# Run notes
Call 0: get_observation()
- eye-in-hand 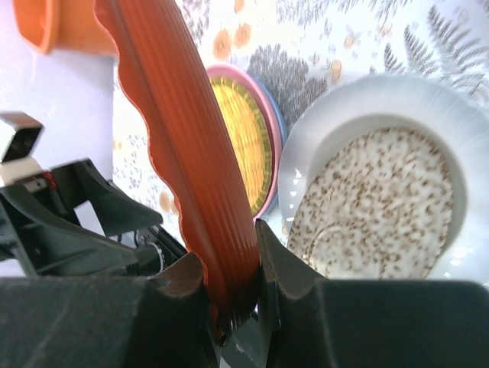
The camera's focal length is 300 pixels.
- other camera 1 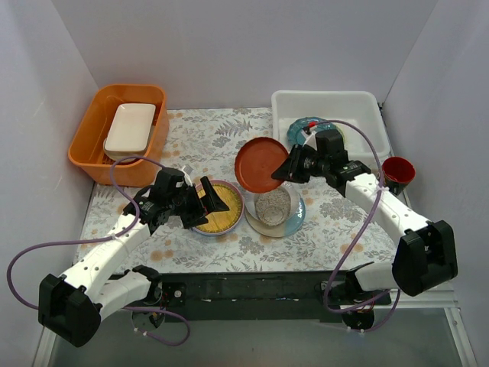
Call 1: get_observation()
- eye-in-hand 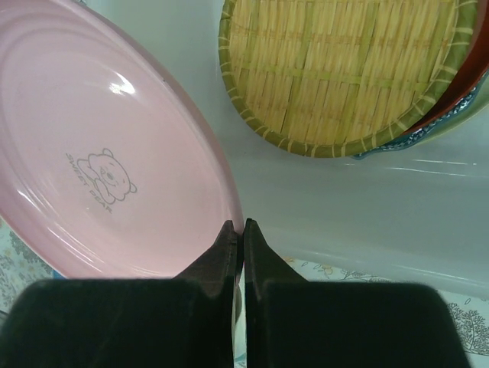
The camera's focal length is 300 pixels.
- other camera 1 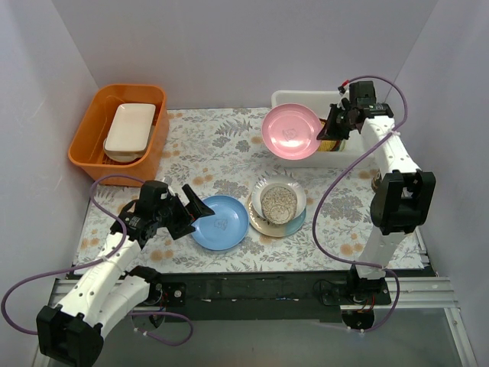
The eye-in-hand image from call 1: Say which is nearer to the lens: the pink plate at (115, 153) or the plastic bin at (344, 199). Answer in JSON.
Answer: {"result": "pink plate"}
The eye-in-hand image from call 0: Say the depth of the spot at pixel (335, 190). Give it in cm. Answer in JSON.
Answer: {"result_cm": 26.3}
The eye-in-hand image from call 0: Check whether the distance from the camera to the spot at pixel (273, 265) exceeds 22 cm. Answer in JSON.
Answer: {"result": false}
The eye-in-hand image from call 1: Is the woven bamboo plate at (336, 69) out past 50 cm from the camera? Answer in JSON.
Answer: {"result": false}
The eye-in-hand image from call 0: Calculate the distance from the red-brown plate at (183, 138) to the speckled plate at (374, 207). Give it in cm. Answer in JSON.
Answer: {"result_cm": 20.3}
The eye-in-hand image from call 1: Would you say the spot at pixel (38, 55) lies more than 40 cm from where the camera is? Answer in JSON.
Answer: {"result": false}
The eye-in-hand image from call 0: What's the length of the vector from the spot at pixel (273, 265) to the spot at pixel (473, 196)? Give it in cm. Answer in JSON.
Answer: {"result_cm": 17.2}
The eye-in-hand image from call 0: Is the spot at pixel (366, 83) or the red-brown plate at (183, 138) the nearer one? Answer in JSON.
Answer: {"result": "red-brown plate at (183, 138)"}
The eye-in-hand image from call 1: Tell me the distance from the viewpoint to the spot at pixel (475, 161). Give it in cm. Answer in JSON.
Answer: {"result_cm": 23.8}
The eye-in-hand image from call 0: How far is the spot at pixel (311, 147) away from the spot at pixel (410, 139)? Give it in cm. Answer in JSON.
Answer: {"result_cm": 8.0}
